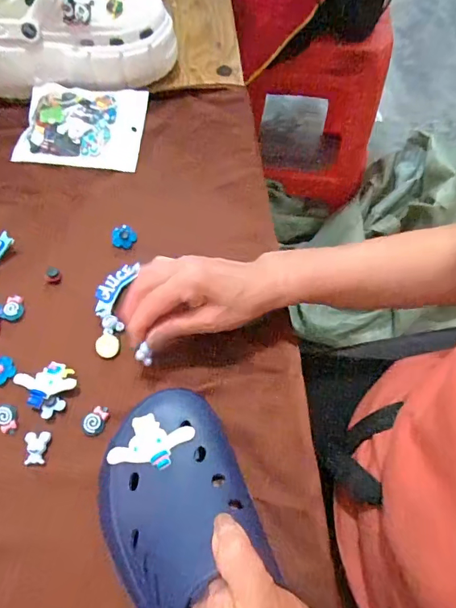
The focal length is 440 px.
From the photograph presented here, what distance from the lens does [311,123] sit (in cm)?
145.4

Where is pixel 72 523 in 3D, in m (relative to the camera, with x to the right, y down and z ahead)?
(-0.120, 0.169, 0.341)

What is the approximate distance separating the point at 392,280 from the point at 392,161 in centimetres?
93.7

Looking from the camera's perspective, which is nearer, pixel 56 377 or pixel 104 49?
pixel 56 377

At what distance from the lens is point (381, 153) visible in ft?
4.644

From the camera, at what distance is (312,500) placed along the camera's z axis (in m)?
0.354

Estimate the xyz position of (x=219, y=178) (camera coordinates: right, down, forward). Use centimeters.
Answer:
(-0.9, -14.2, 49.7)

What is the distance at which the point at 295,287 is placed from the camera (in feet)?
1.219

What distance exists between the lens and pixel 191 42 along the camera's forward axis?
59.0cm

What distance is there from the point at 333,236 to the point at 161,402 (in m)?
0.853

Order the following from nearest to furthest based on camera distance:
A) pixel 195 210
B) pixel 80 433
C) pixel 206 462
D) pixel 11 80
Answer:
pixel 206 462, pixel 80 433, pixel 195 210, pixel 11 80

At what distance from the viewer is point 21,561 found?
32.7cm

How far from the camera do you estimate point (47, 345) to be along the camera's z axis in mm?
406

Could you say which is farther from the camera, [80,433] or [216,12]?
[216,12]

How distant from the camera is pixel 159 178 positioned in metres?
0.500

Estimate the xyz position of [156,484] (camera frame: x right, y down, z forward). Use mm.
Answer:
(-49, 124, 303)

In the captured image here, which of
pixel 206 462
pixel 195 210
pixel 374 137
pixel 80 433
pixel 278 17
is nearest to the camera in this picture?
pixel 206 462

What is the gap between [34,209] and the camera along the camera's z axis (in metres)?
0.473

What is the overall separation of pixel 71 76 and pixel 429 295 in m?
0.482

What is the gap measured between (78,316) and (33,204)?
0.149 meters

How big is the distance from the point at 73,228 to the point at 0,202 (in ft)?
0.281

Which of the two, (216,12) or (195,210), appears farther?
(216,12)

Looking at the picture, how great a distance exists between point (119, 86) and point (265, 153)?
1.085 meters
